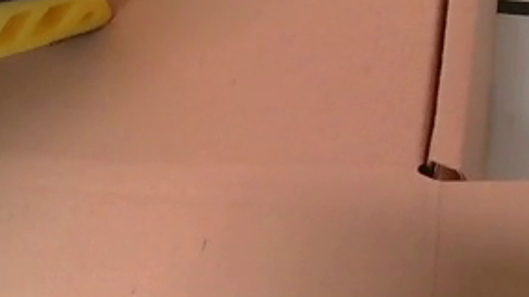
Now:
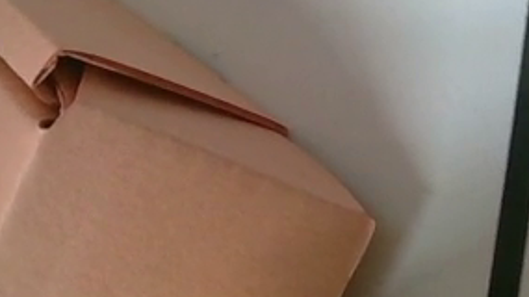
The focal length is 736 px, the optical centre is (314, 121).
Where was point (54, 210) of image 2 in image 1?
out of view
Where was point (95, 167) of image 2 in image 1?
out of view
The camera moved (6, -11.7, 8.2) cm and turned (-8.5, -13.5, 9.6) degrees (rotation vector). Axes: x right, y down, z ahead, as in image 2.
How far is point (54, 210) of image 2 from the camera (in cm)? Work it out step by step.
Same point in image 1: out of view, so can't triangulate
Depth ≈ 7.8 cm
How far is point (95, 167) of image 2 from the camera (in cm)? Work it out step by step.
Same point in image 1: out of view, so can't triangulate
Depth ≈ 7.7 cm
